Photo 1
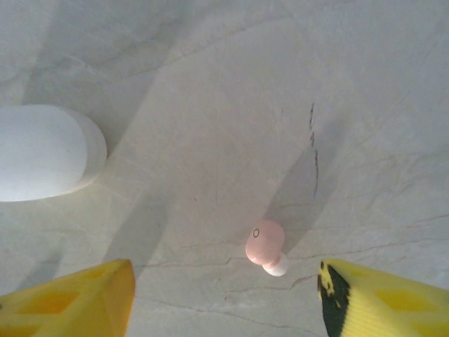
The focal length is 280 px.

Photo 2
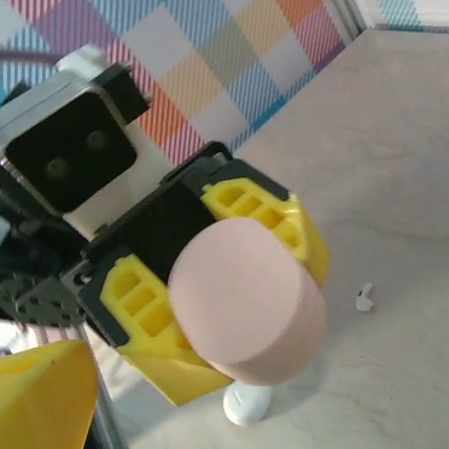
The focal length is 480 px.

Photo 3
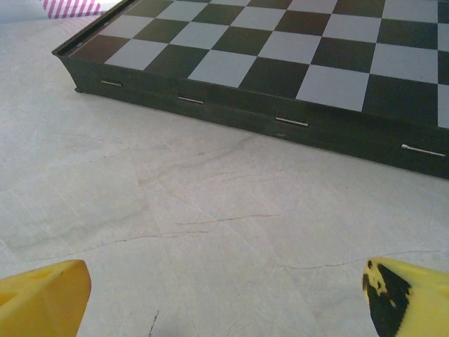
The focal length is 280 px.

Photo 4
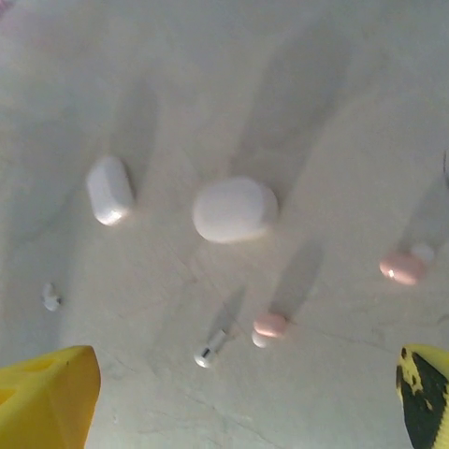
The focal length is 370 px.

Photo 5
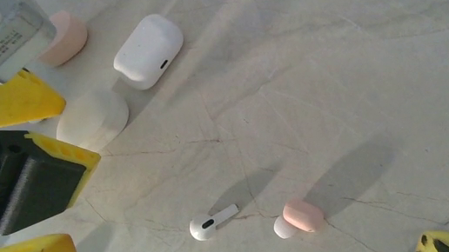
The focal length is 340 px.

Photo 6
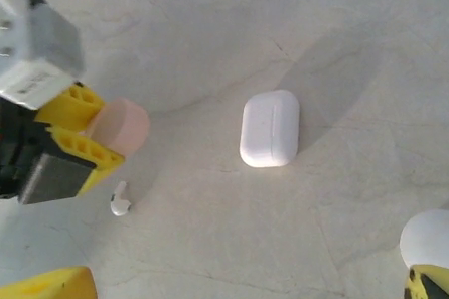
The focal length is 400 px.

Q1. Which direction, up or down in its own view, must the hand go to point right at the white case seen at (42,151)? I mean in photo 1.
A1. up

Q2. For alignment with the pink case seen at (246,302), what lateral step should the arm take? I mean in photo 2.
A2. left 0.6 inches

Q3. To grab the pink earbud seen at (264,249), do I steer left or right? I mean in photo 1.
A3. right

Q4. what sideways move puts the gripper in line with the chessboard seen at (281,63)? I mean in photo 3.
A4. right 1.6 inches

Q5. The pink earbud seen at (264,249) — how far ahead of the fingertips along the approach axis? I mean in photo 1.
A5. 1.1 inches

